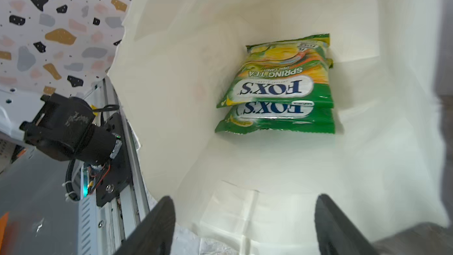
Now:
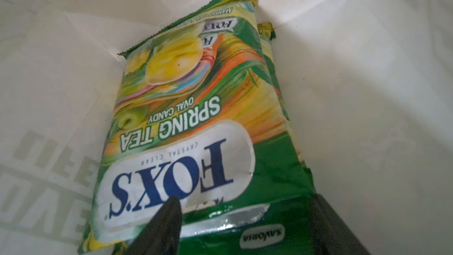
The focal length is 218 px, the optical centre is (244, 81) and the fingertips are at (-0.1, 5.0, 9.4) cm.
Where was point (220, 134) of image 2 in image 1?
[299, 78]
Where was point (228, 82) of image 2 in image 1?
[308, 64]
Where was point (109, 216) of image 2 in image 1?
[239, 93]
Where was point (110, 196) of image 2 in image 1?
[240, 88]
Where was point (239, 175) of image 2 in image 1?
[305, 91]
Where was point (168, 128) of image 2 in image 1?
[273, 74]
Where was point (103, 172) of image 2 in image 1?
[238, 81]
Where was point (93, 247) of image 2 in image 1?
[228, 103]
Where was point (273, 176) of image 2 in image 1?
[319, 94]
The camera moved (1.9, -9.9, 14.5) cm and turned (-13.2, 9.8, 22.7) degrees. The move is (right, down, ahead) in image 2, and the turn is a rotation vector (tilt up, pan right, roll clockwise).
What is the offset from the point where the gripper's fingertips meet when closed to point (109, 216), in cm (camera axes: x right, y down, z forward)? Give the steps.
In image 1: (239, 93)
Lens distortion: small
Without the rotation = (239, 93) rotated by (13.2, -9.8, -22.7) degrees = (197, 52)
Shift in y = 52 − 216 = -164 px
Pixels from centre = 52 − 81 = -29 px
Depth = (focal length × move down − pixels from centre × move ahead) / shift = (218 × (-9.9) − (-29) × 14.5) / (-164) = (-2158.2 − (-420.5)) / (-164) = -1737.7 / (-164) = 10.6 cm
Right of the camera ≈ -6.6 cm
Down from the camera ≈ 6.1 cm
Offset = (right, down, depth) − fingertips = (-6.6, 6.1, 10.6) − (-0.1, 5.0, 9.4) = (-6.5, 1.1, 1.2) cm
Would closing now pinch that exact spot? no
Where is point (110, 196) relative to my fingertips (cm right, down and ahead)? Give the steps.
In image 1: (240, 88)
Lens distortion: small
Without the rotation = (240, 88) rotated by (13.2, -9.8, -22.7) degrees = (196, 47)
Shift in y = 47 − 196 = -149 px
Pixels from centre = 47 − 81 = -34 px
Depth = (focal length × move down − pixels from centre × move ahead) / shift = (218 × (-9.9) − (-34) × 14.5) / (-149) = (-2158.2 − (-493)) / (-149) = -1665.2 / (-149) = 11.2 cm
Right of the camera ≈ -6.9 cm
Down from the camera ≈ 5.5 cm
Offset = (right, down, depth) − fingertips = (-6.9, 5.5, 11.2) − (-0.1, 5.0, 9.4) = (-6.8, 0.5, 1.8) cm
Would closing now pinch that exact spot? no
